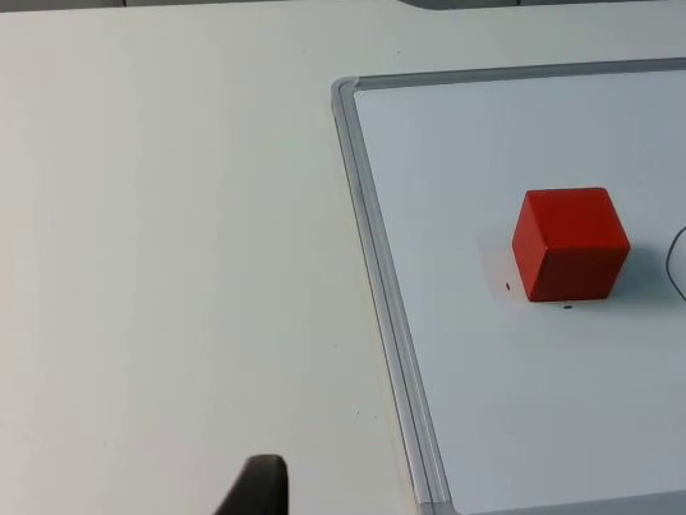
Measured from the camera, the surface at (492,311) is 482mm away.
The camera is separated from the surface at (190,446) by 420mm.
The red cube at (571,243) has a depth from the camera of 451mm.
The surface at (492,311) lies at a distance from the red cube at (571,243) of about 64mm.
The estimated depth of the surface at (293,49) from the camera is 686mm.
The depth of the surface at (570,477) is 410mm.
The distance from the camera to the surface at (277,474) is 103mm.
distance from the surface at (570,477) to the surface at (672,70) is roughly 400mm
